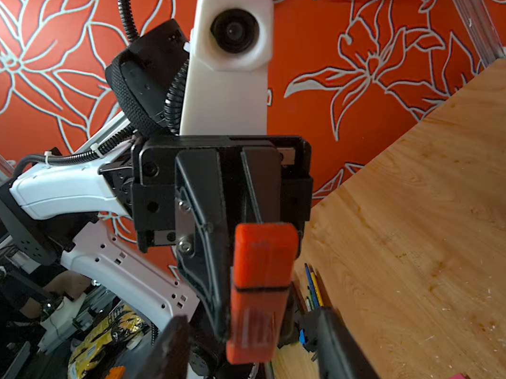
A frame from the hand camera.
From where the picture was taken, the orange usb drive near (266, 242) is about 118 mm away.
Before approaching the orange usb drive, the arm must first move 3 mm right and 7 mm up.
